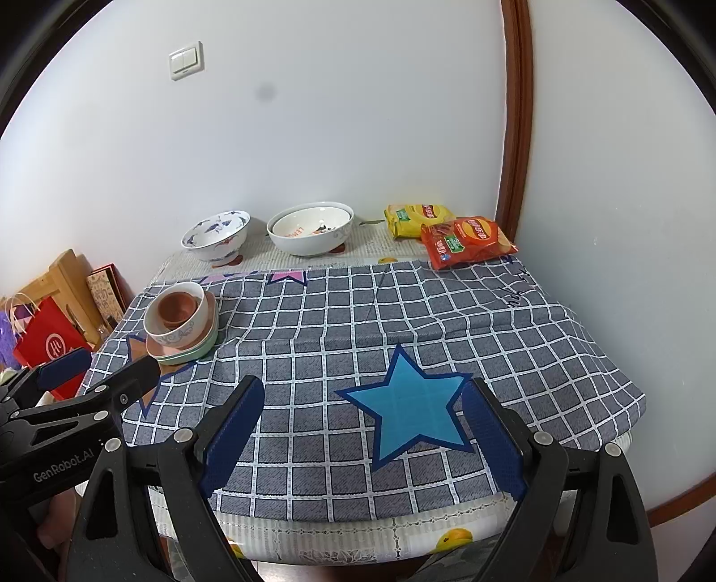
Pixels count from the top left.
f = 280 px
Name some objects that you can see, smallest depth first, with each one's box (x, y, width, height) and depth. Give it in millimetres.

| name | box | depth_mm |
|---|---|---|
| checkered tablecloth | [84, 257, 561, 272] | 267 |
| white bowl | [143, 282, 66, 66] | 348 |
| brown bowl | [158, 291, 40, 40] | 394 |
| red chip bag | [421, 216, 97, 54] | 507 |
| yellow chip bag | [384, 205, 71, 33] | 586 |
| white bowl | [181, 210, 70, 56] | 632 |
| white bowl | [267, 202, 87, 55] | 649 |

